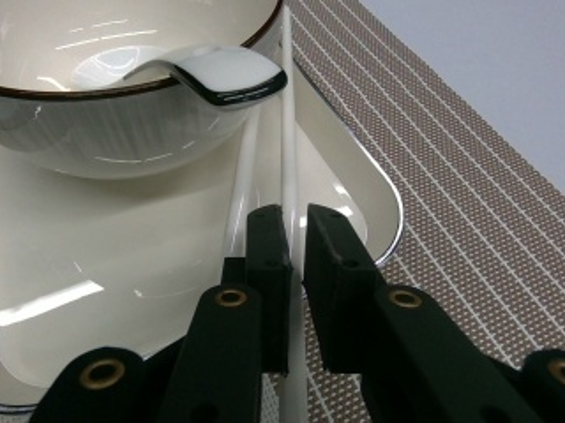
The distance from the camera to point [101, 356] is 0.056m.
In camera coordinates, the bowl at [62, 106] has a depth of 0.088m.
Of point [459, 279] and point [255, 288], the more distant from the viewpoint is point [459, 279].
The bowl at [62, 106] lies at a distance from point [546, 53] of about 0.274m.
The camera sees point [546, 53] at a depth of 0.243m.
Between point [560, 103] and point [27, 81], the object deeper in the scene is point [560, 103].
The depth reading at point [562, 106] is 0.215m.
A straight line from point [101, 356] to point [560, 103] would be 0.253m long.
